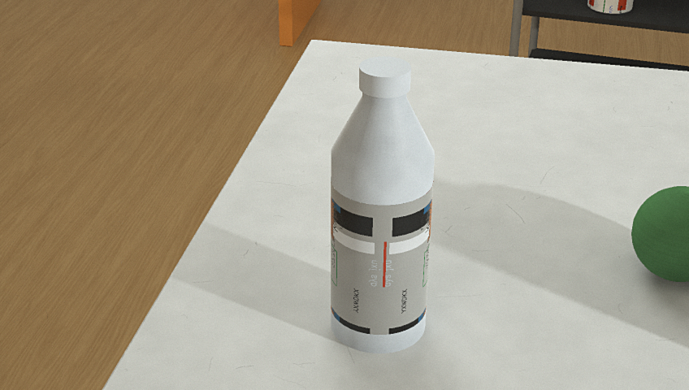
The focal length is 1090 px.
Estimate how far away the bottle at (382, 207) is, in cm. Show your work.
Physical span ≈ 19.0 cm
Endpoints: (382, 56), (382, 353)
Apparent span = 353 - 56 = 297 px
Depth = focal length * physical span / apparent span = 1090 * 19.0 / 297 = 69.7 cm
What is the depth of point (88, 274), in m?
2.15
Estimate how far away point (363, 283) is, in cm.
67.3
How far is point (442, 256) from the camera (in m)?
0.80
